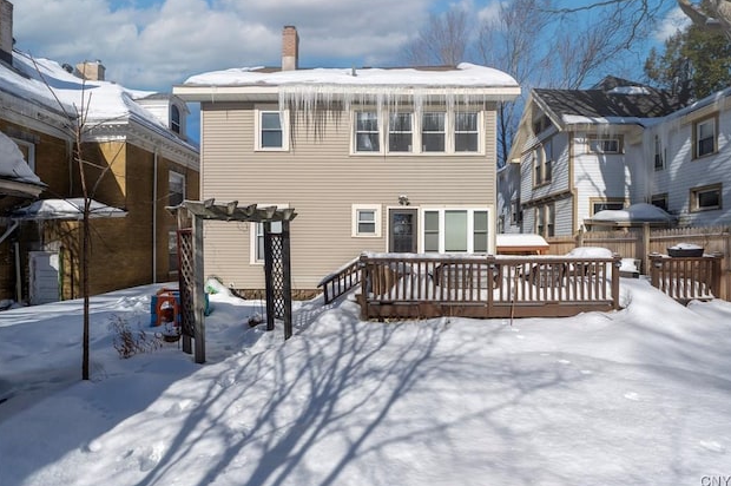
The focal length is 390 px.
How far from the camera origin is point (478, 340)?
21.7ft

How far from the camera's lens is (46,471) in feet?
10.4

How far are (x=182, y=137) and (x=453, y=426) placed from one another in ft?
61.6

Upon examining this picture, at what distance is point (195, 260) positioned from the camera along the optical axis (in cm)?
577

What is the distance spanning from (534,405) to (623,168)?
680 inches

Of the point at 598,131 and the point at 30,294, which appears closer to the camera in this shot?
the point at 30,294

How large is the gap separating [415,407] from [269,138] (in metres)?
9.51

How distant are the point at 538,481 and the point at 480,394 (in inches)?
60.2

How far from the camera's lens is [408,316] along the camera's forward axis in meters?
7.79

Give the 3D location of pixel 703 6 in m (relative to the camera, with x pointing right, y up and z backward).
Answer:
(8.60, 6.02, -9.86)

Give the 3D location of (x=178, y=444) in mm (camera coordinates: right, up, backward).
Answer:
(-1679, -1808, -3536)

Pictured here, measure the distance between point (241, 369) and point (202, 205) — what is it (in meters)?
2.45

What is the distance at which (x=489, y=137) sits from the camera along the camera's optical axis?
1144 centimetres

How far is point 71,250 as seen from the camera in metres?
12.4

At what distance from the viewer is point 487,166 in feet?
37.5

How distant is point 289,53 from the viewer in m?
13.4

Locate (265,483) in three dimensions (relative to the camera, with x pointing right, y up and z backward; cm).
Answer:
(-75, -182, -297)

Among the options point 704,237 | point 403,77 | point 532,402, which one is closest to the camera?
point 532,402

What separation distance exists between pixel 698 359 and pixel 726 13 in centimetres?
856

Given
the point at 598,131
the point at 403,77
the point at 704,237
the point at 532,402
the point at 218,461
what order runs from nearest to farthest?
the point at 218,461 < the point at 532,402 < the point at 704,237 < the point at 403,77 < the point at 598,131

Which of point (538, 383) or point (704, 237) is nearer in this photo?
point (538, 383)

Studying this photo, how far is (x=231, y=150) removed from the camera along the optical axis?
11.6 metres

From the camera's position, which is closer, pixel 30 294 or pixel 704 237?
pixel 704 237
